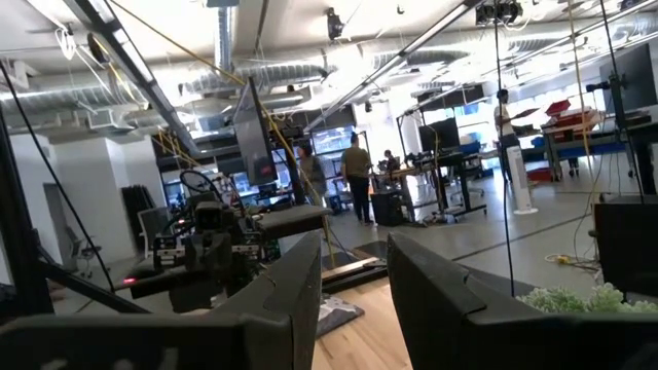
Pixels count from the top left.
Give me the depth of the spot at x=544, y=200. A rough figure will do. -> Approx. 4.56 meters
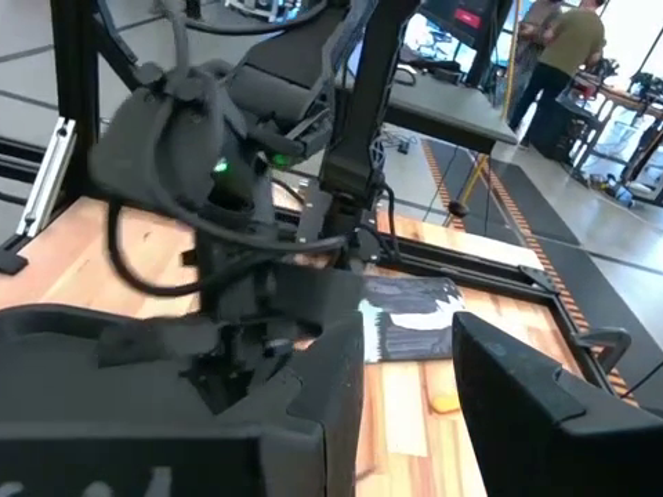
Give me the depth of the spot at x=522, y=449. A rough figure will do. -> Approx. 0.07 meters
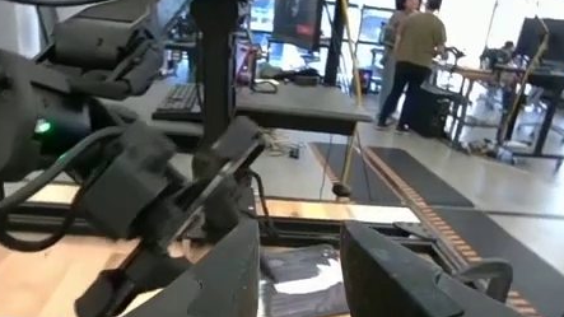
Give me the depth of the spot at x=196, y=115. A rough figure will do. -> Approx. 1.08 meters
